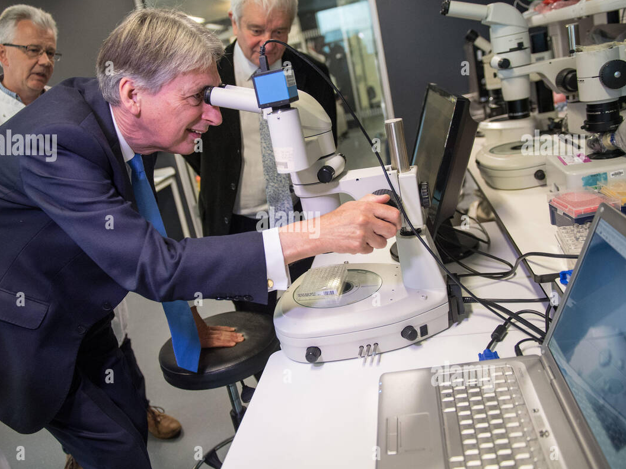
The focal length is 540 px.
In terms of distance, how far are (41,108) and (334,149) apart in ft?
2.11

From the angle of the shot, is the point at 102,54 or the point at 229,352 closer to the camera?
the point at 102,54

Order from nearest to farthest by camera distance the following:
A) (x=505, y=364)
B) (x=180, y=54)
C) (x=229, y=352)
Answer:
(x=505, y=364)
(x=180, y=54)
(x=229, y=352)

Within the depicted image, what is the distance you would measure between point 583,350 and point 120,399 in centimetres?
115

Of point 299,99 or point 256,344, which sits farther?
point 256,344

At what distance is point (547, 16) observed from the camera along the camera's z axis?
2029 mm

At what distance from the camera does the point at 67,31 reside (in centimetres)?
412

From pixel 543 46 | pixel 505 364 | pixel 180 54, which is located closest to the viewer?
pixel 505 364

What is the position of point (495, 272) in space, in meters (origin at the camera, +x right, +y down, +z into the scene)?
(0.45, 0.10, 1.37)

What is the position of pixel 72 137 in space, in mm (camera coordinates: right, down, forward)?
(-484, -196, 1068)

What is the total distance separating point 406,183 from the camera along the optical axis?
1.10 metres

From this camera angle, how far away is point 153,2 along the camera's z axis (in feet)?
13.3

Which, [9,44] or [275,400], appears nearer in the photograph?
[275,400]

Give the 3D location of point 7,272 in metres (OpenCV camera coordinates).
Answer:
(-0.66, 0.08, 1.13)

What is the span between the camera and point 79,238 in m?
1.04

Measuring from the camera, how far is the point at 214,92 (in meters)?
1.09

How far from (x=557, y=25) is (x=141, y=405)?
2.47 meters

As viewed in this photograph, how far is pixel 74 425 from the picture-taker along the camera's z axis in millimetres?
1274

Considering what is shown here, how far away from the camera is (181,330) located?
1386 millimetres

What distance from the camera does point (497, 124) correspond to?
2.13m

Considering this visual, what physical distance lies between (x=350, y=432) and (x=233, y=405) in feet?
2.85

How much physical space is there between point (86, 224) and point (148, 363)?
2.08 metres

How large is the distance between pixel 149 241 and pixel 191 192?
3494 mm
